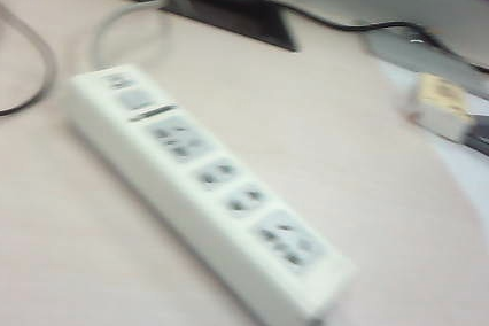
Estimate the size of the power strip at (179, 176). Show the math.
Actual span ≈ 19.7 cm
Edge pixels: (73, 78), (326, 311)
Span in pixels = √((326 − 73)² + (311 − 78)²) = 344 px
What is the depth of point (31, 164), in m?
0.299
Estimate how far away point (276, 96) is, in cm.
46.9
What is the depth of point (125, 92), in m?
0.327
